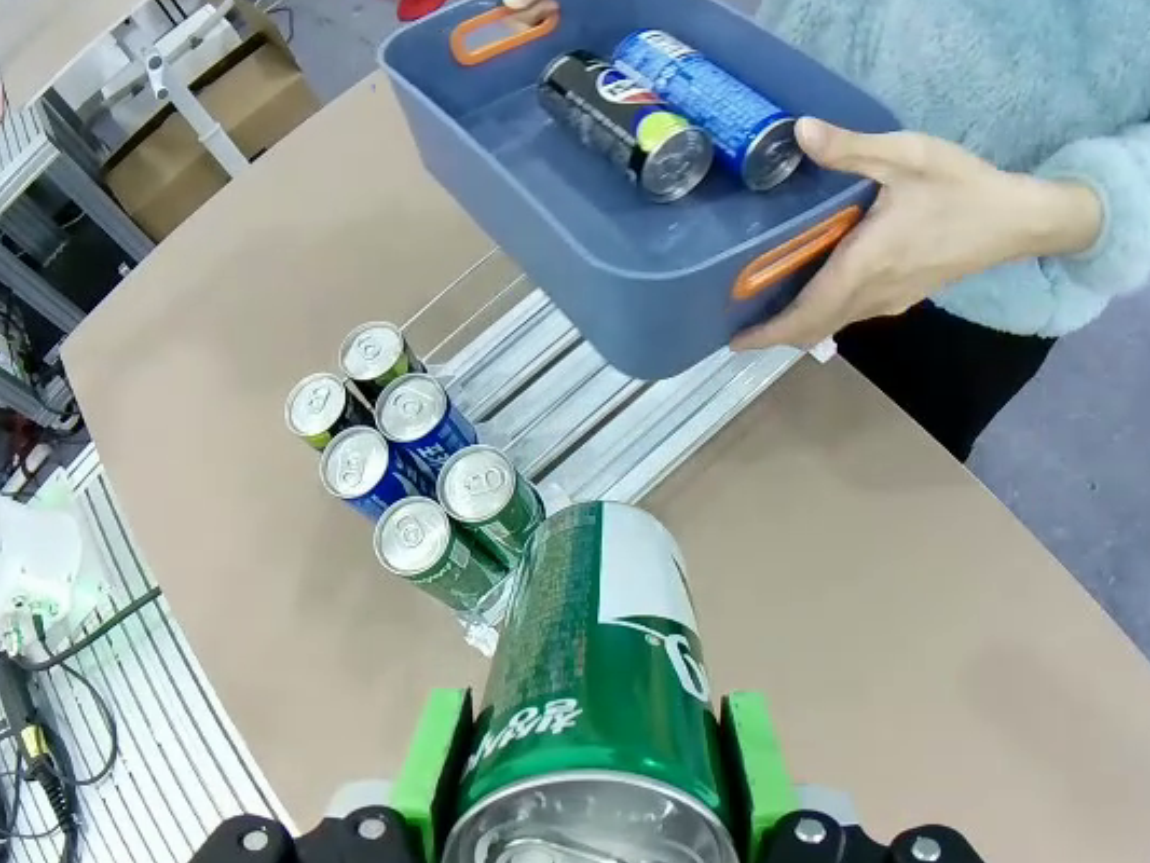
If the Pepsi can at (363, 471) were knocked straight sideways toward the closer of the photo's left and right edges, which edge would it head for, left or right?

Left

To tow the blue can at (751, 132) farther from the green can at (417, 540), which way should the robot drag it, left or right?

Right

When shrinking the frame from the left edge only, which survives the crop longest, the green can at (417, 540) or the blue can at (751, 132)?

The blue can

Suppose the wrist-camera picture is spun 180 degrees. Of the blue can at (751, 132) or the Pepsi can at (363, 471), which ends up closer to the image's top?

The Pepsi can

